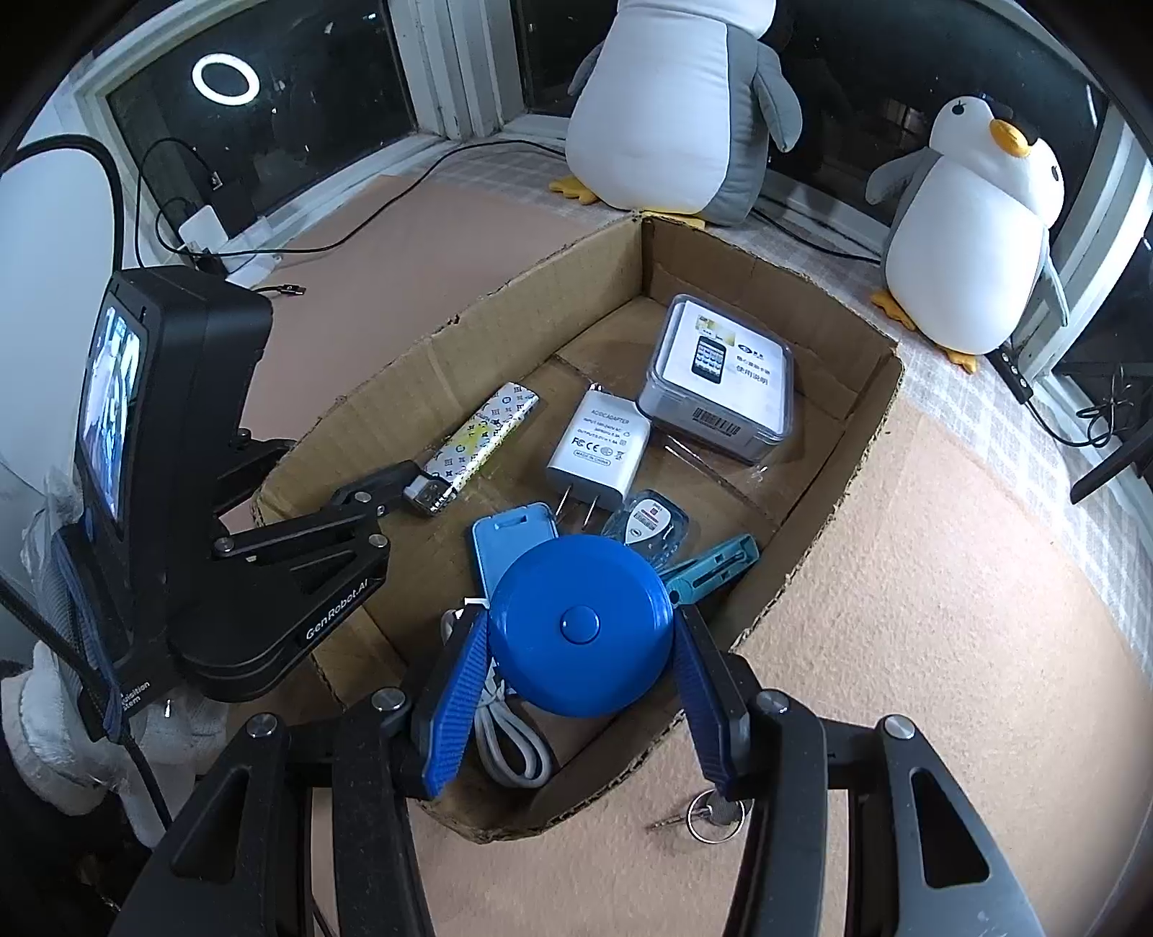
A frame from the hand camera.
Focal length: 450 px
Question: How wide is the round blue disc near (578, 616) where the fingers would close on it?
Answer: Around 4.7 cm.

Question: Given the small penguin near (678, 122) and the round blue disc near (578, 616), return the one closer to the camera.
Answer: The round blue disc.

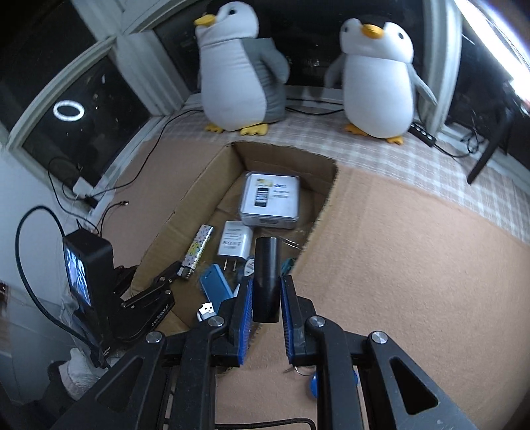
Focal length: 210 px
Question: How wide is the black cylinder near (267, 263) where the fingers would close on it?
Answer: Around 1.7 cm.

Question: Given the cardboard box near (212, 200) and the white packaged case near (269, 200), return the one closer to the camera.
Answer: The white packaged case.

